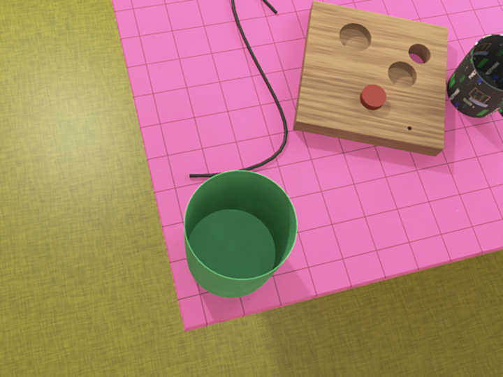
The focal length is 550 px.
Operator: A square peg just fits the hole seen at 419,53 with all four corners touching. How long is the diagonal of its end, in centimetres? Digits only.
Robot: 3.6
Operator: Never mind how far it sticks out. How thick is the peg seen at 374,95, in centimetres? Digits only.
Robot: 3.6
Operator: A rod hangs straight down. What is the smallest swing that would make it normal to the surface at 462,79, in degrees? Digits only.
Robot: 88
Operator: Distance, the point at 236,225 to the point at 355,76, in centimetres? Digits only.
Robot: 28.9
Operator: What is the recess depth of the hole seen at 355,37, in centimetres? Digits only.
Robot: 1.5
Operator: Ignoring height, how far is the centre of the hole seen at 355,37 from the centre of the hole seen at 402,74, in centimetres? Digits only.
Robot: 9.2
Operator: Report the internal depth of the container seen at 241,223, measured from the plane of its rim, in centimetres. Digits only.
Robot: 14.1
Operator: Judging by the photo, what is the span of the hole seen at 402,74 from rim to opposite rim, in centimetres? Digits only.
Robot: 4.5
